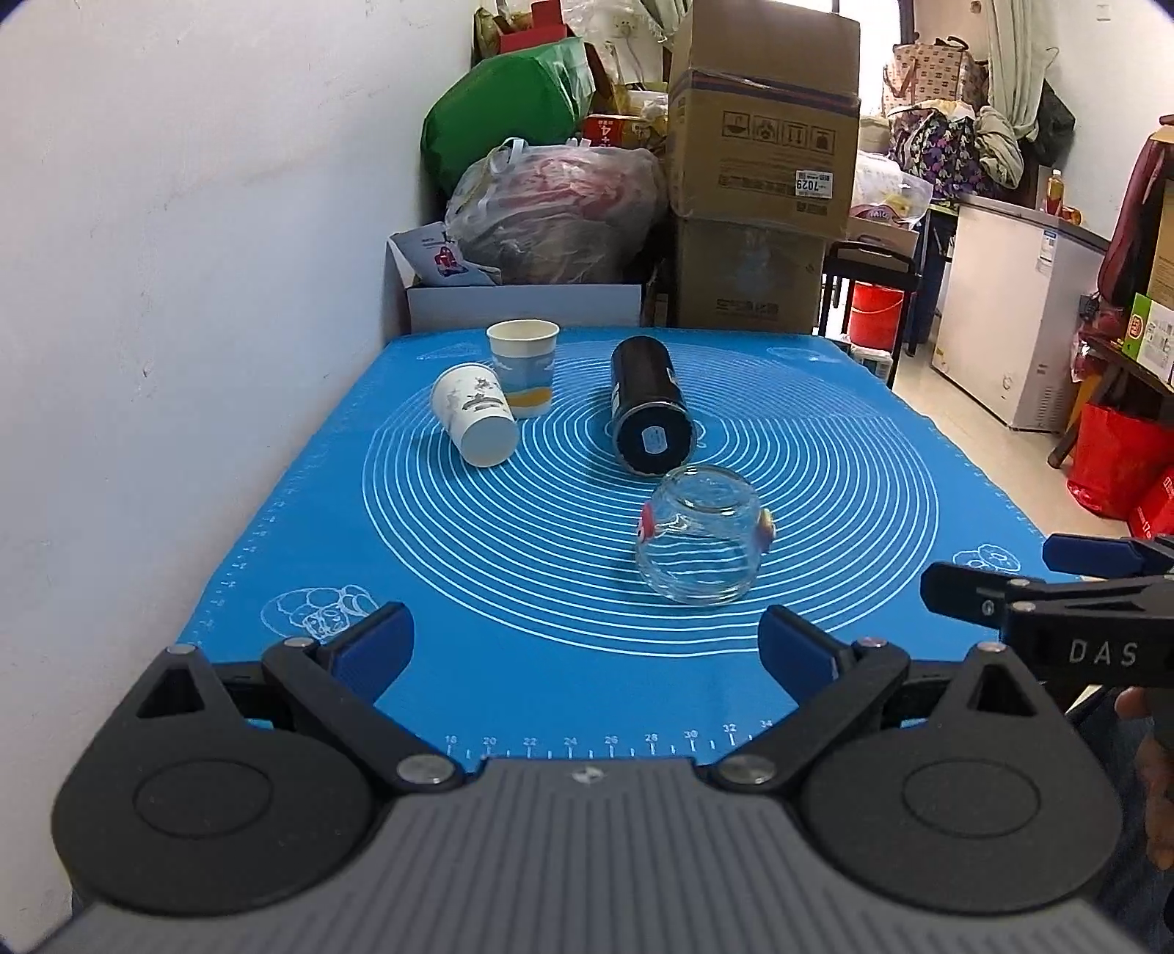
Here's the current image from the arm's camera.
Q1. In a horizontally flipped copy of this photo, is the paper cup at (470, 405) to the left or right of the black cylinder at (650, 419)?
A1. Right

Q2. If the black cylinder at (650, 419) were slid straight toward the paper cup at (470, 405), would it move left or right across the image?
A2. Left

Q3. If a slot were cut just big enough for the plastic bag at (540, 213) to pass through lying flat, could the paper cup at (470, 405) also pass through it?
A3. Yes

